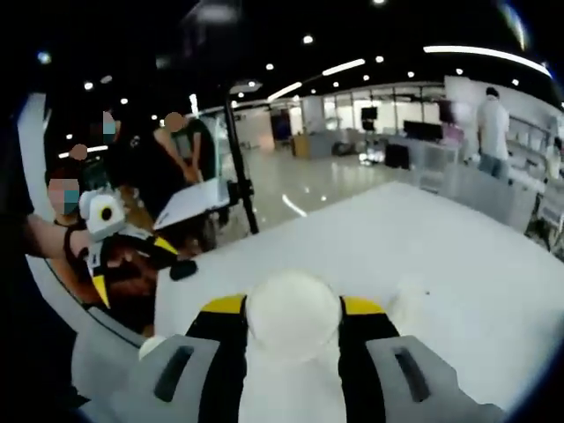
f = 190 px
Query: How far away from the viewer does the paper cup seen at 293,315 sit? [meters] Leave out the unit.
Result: 0.086
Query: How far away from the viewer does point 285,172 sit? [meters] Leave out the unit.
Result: 4.500
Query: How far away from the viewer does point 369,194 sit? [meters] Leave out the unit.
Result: 0.821
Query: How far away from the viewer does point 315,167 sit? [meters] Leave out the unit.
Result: 4.533
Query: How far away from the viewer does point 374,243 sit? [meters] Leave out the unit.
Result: 0.501
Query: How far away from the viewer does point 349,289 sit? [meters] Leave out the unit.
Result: 0.375
